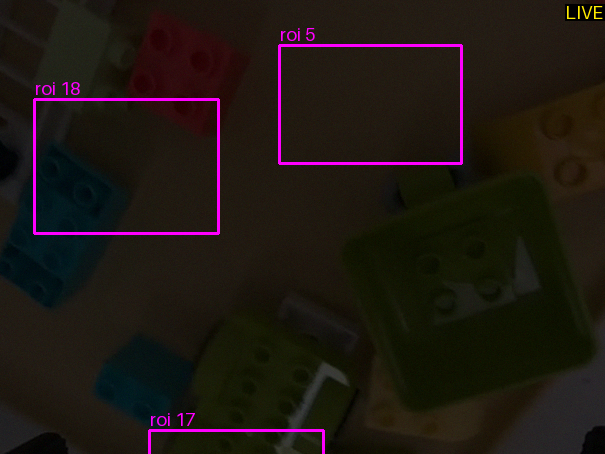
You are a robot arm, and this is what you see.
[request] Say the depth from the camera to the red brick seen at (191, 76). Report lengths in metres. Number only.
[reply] 0.19
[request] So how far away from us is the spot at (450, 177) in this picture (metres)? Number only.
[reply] 0.18
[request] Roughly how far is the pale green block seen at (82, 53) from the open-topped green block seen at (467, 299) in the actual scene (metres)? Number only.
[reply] 0.16
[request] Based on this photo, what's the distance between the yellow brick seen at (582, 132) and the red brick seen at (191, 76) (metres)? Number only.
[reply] 0.13
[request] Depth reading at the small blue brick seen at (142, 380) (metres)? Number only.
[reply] 0.21
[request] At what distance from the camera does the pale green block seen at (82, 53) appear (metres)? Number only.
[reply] 0.19
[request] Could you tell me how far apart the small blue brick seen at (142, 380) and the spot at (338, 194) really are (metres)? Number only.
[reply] 0.11
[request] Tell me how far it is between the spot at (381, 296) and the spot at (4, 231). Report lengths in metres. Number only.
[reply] 0.18
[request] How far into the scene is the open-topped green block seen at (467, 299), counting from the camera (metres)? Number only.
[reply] 0.18
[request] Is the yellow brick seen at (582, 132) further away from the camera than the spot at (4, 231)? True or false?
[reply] false
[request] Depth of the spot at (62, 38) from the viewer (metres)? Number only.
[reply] 0.19
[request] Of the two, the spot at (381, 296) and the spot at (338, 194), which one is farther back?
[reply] spot at (338, 194)
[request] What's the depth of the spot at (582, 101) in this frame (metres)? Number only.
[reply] 0.17
